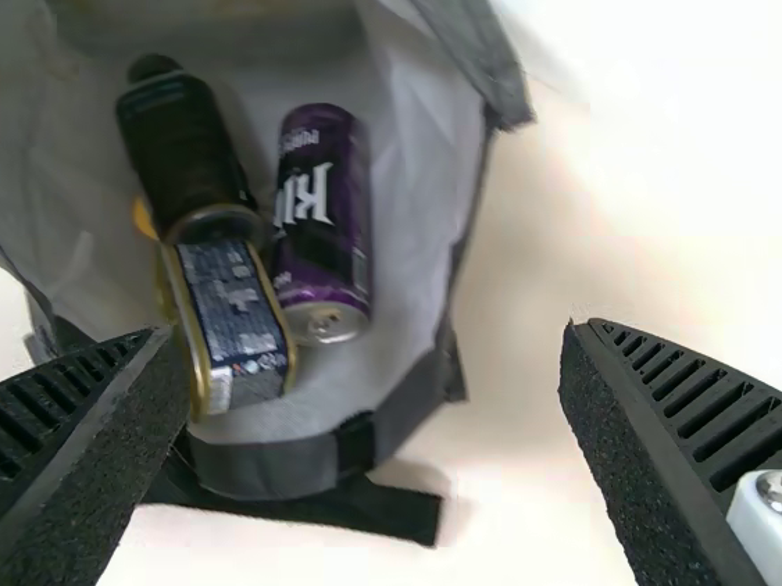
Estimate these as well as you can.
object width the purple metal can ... 5.5 centimetres
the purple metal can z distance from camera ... 29.0 centimetres
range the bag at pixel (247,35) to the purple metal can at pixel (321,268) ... 26.7 centimetres
